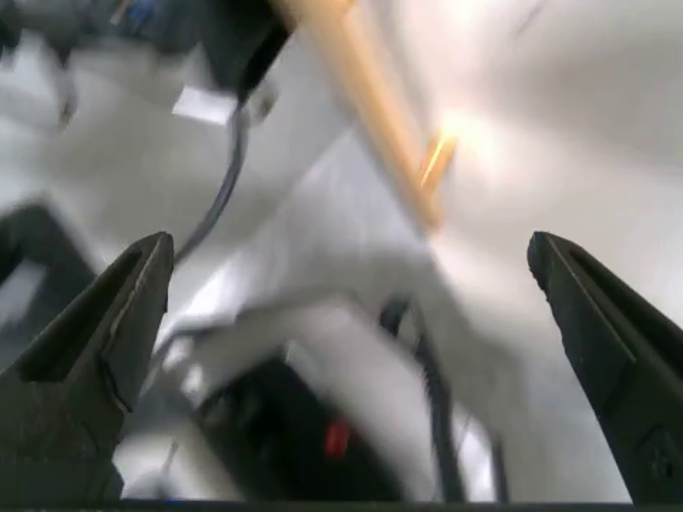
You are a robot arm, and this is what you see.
From the viewpoint of this photo, the point at x=71, y=142 is sixty-five centimetres away.
From the viewpoint of this photo, the point at x=201, y=285 is ninety-nine centimetres away.
From the viewpoint of this photo, the point at x=312, y=233 is ninety-three centimetres away.
From the viewpoint of this photo, the point at x=174, y=423 is fifty-six centimetres away.
From the viewpoint of this photo, the point at x=561, y=394 is sixty-seven centimetres away.
From the viewpoint of this photo, the point at x=87, y=165 is sixty-nine centimetres away.
From the point at x=201, y=285 to the point at x=71, y=142 it is forty-two centimetres.
In this image, the depth of the point at x=252, y=202 is roughly ninety-two centimetres.
